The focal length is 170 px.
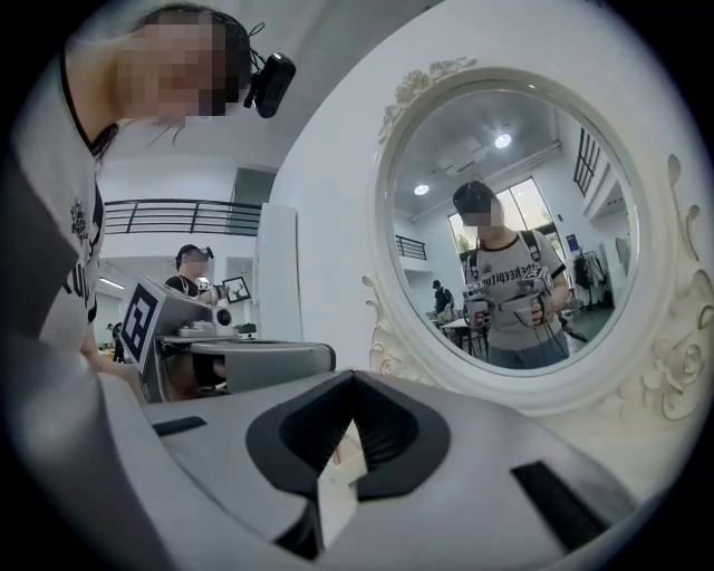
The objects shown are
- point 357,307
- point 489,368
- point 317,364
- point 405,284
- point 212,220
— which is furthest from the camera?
point 212,220

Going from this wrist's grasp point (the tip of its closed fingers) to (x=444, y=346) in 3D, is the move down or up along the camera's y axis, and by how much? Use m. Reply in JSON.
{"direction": "down", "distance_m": 0.063}

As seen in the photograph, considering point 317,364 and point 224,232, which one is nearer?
point 317,364

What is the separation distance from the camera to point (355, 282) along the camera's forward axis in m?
0.489

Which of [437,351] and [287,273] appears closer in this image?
[437,351]

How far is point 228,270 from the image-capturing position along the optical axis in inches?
111.04

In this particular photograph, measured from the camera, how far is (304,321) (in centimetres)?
94.8

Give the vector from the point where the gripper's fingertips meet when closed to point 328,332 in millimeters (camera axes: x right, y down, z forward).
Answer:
(-112, 146, 552)

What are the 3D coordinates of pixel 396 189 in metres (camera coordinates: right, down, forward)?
(0.093, -0.228, 0.369)

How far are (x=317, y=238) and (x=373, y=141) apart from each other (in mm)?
469

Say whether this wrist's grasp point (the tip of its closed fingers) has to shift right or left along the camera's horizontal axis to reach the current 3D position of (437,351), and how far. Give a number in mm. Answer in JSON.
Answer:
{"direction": "right", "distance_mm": 148}

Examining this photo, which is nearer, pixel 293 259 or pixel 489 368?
pixel 489 368

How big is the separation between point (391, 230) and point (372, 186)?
4.77 inches

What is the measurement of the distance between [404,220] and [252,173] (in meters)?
5.021

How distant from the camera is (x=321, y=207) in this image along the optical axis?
726 millimetres

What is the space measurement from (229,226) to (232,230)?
103 mm

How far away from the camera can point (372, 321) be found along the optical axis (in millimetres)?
422

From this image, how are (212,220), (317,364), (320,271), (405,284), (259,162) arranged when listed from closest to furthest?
(317,364) < (405,284) < (320,271) < (212,220) < (259,162)

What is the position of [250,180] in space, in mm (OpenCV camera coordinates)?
(-2722, -2623, 3444)

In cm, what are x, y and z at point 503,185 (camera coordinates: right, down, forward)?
(28.8, -19.4, 24.3)

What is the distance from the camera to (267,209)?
3.388 feet

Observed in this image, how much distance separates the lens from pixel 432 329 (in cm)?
31.1

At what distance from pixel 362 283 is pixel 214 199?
4541 mm

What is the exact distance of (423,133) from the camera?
0.296 m

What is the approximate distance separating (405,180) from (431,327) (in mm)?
339

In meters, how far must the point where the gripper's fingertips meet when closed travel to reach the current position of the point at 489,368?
0.261

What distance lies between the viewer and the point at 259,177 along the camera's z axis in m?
3.573
